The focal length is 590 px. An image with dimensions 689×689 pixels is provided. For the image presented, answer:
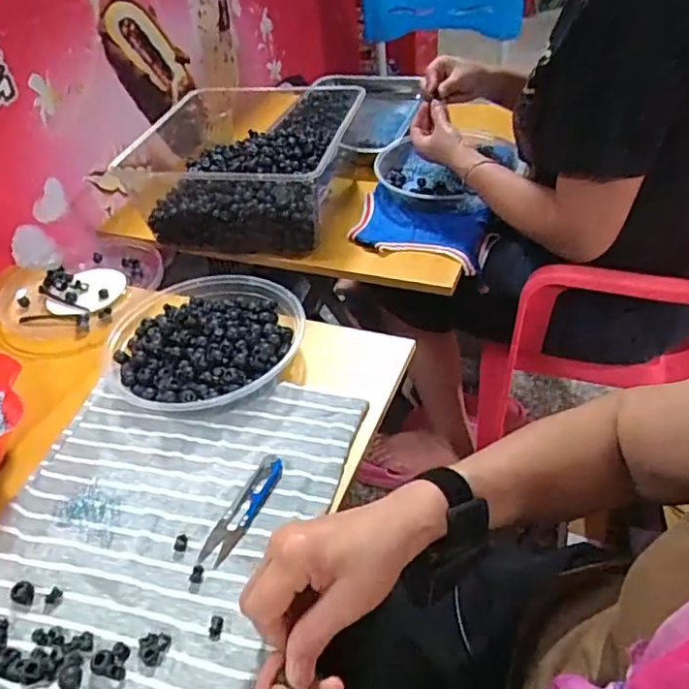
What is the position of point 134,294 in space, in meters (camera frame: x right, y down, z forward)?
(-0.260, -0.062, 0.726)

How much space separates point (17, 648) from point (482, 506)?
344 mm

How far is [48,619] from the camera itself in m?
0.436

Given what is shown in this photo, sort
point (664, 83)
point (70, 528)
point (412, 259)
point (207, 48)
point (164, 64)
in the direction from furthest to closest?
point (207, 48) → point (164, 64) → point (412, 259) → point (664, 83) → point (70, 528)

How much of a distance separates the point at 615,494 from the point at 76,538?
0.431m

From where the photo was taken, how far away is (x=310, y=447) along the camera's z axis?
20.96 inches

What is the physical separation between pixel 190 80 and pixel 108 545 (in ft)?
3.026

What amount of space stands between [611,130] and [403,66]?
1.331 metres

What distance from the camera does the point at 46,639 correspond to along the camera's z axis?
0.422m

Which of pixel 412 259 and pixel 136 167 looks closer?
pixel 412 259

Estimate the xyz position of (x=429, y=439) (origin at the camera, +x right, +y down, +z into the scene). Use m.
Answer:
(0.161, 0.179, 1.104)

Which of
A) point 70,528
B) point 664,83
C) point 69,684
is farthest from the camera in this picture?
point 664,83

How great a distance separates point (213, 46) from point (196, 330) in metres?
0.818

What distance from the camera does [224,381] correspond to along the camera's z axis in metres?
0.559

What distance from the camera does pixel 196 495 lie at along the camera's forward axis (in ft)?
1.651

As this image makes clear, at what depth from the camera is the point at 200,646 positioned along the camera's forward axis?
0.410 m

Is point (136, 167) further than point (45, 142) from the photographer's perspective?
Yes

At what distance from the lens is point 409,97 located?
4.103 feet

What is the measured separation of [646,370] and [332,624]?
2.336ft

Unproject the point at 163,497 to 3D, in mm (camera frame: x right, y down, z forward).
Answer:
(-155, 131, 505)

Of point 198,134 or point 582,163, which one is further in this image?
point 198,134

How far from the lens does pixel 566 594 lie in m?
0.471

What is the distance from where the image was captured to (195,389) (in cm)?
55.1
